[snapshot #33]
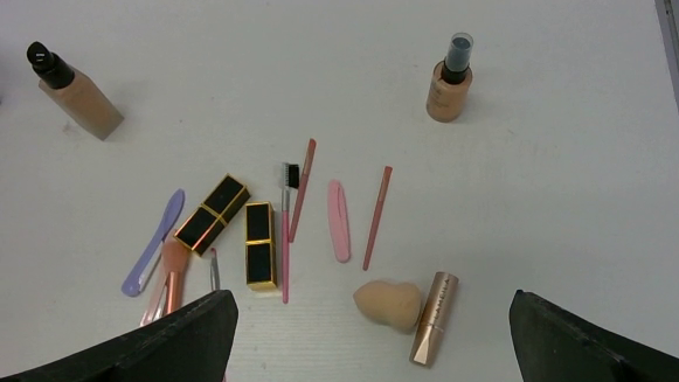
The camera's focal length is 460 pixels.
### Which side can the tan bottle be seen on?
Left.

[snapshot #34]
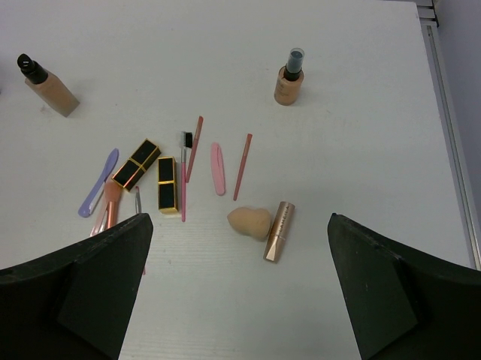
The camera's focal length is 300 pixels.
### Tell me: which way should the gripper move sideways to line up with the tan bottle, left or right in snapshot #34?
Left.

